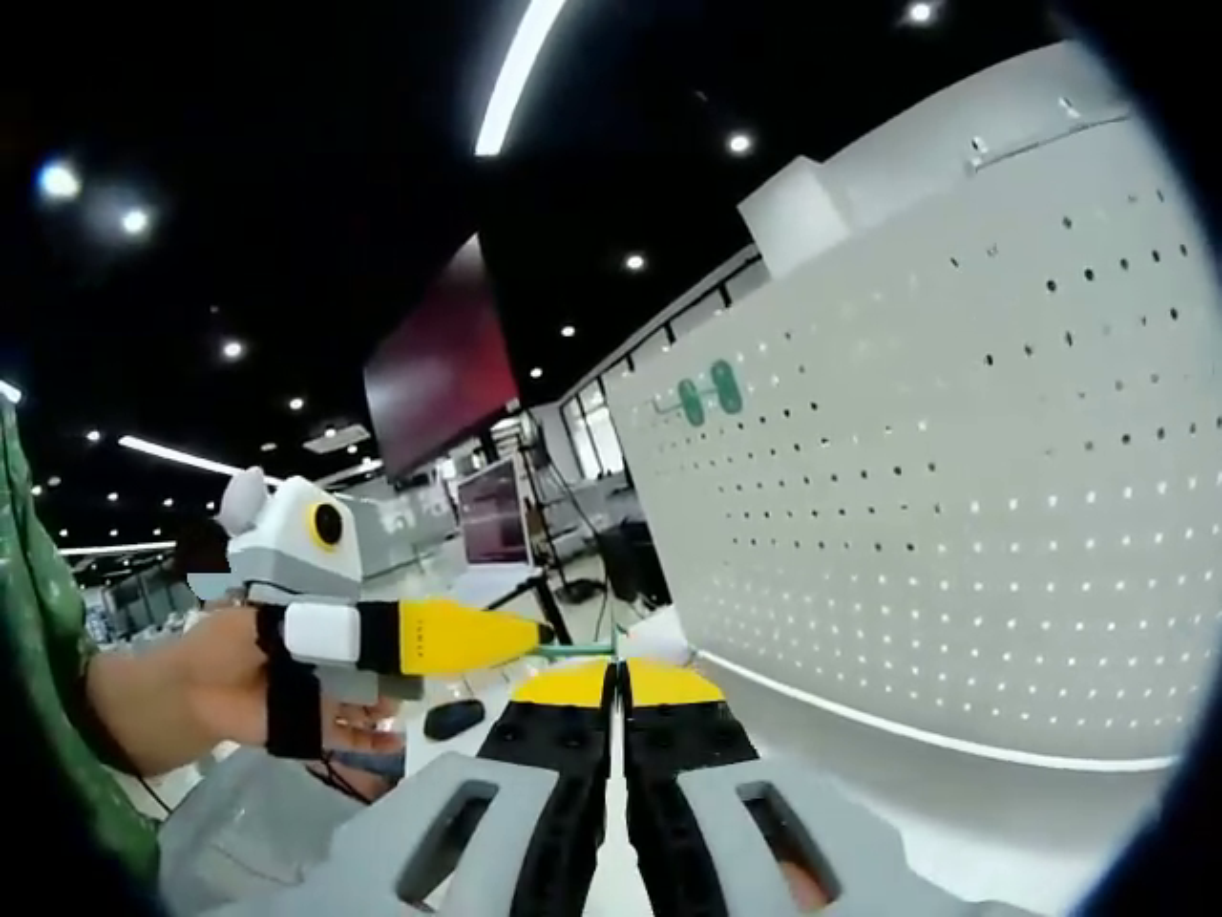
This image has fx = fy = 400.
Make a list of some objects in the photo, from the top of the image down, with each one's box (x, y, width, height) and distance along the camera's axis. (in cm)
1. large red display screen: [365, 237, 152, 243], 73.9 cm
2. laptop: [445, 457, 95, 151], 88.9 cm
3. black computer mouse: [424, 699, 61, 42], 44.4 cm

